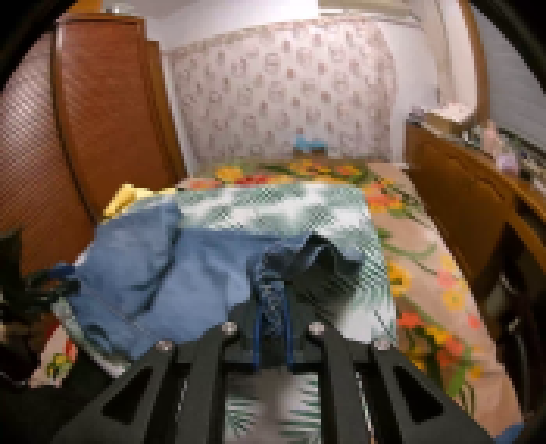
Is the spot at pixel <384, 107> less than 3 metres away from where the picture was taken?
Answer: Yep.
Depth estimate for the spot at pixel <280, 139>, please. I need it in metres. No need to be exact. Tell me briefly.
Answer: Roughly 2.0 metres.
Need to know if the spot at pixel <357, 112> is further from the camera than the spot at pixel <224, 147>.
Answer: Nope.
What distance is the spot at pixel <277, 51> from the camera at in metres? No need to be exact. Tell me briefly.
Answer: Roughly 1.5 metres.
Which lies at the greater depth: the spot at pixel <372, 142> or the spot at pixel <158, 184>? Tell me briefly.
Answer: The spot at pixel <372, 142> is deeper.
